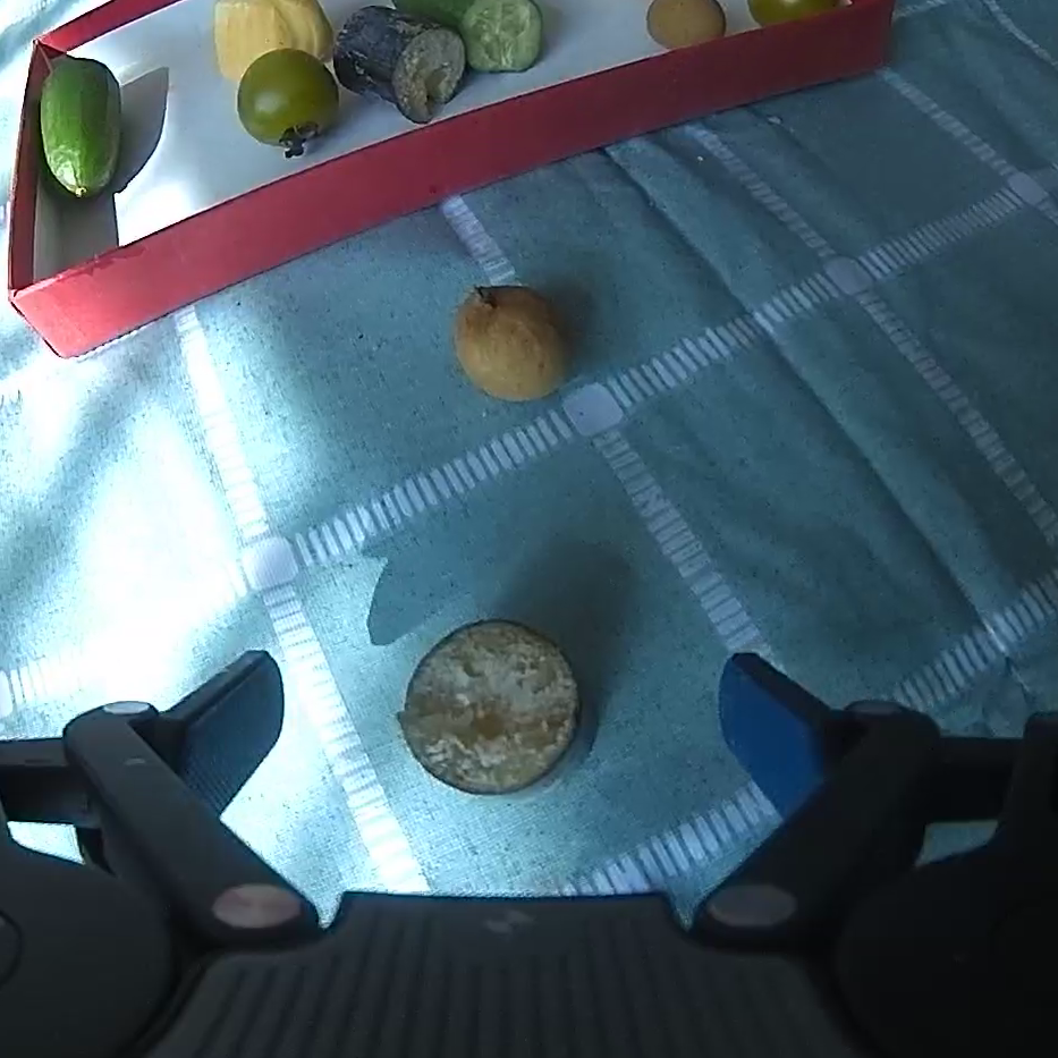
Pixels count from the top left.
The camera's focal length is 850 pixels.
### Would lifting the yellow peeled chunk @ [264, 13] straight up in the picture leave it on the right side of the image?
No.

### Bucketing x into two bins where bin 0 is the right half, which does the yellow peeled chunk fall in, column 0 or column 1?
Column 1.

